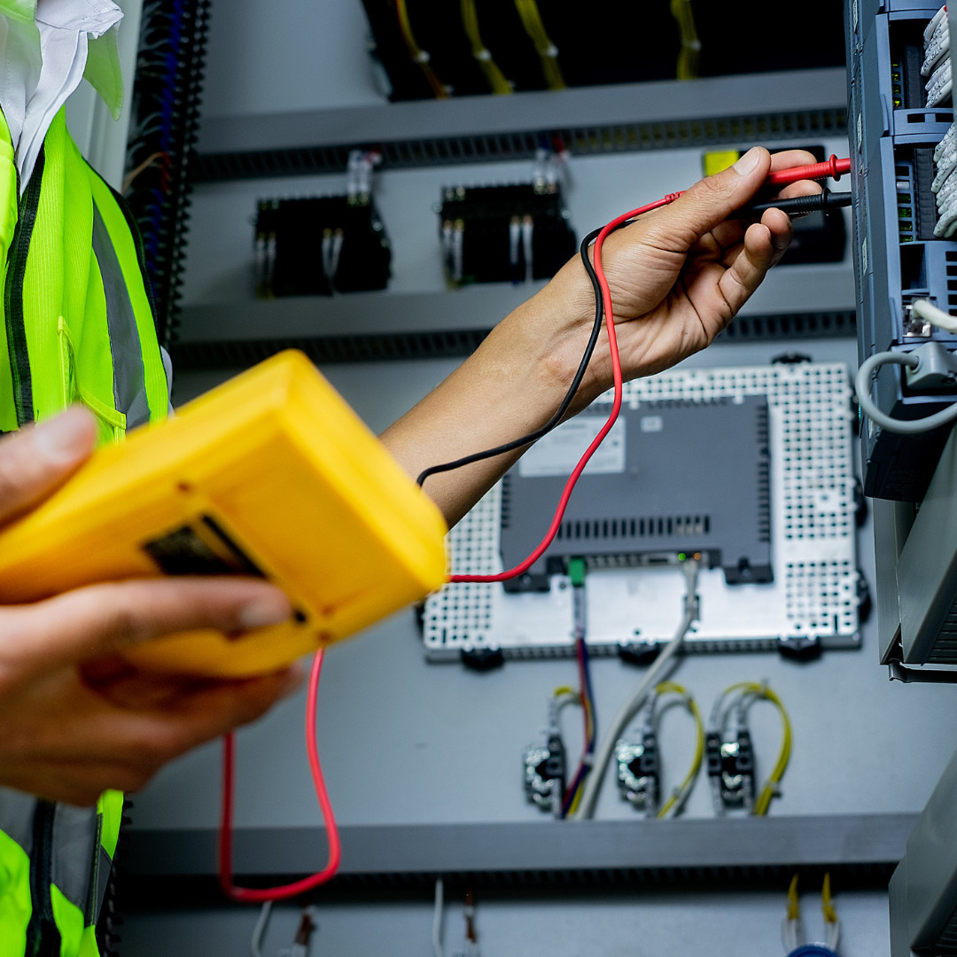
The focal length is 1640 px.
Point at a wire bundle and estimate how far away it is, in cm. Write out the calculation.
Position in the image: (588, 731)
Edge pixels: (571, 813), (585, 641)
Size in the image = sqrt((585 - 571)^2 + (813 - 641)^2) = 173 px
True size: about 12.3 cm
Distance = focal length * true size / size in the image = 1640 * 12.3 / 173 = 116.6 cm
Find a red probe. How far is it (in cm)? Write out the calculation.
Position in the image: (615, 360)
Edge pixels: (480, 581), (834, 156)
Size in the image = sqrt((834 - 480)^2 + (581 - 156)^2) = 553 px
True size: about 30.4 cm
Distance = focal length * true size / size in the image = 1640 * 30.4 / 553 = 90.2 cm
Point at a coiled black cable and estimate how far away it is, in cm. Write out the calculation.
Position in the image: (567, 395)
Edge pixels: (420, 483), (625, 223)
Size in the image = sqrt((625 - 420)^2 + (483 - 223)^2) = 331 px
True size: about 17.7 cm
Distance = focal length * true size / size in the image = 1640 * 17.7 / 331 = 87.7 cm
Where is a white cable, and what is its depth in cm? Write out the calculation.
Position in the image: (639, 696)
Edge pixels: (576, 820), (696, 562)
Size in the image = sqrt((696 - 576)^2 + (820 - 562)^2) = 285 px
True size: about 20.1 cm
Distance = focal length * true size / size in the image = 1640 * 20.1 / 285 = 115.7 cm
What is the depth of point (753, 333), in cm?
125.9
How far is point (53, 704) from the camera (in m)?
0.672
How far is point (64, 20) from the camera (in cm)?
93.6
